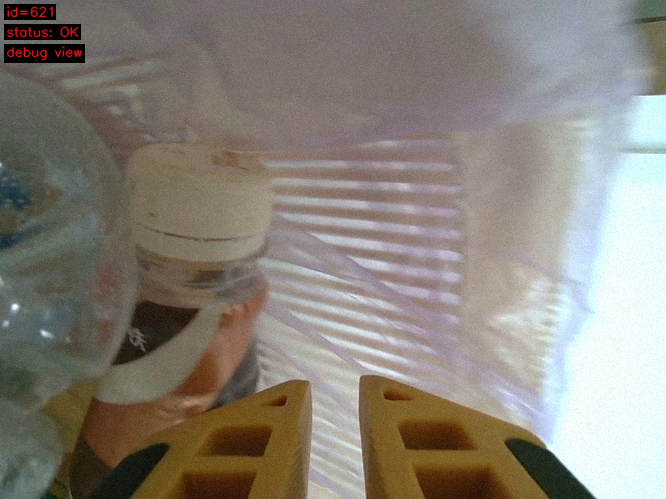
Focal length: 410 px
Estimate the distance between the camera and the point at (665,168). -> Roughly 11.6 inches.
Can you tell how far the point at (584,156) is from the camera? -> Maybe 12.5 inches.
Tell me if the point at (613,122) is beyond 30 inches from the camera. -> no
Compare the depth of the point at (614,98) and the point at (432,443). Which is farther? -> The point at (614,98) is farther.
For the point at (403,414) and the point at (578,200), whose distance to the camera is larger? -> Looks like the point at (578,200).
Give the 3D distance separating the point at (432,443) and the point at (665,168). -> I'd say 13.1 inches.
